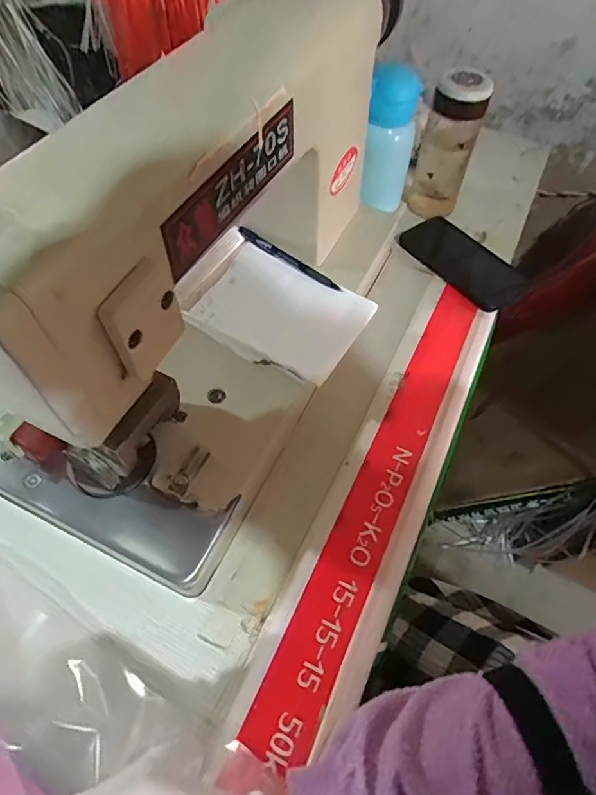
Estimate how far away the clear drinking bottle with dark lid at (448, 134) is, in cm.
64.5
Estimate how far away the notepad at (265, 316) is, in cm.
53.0
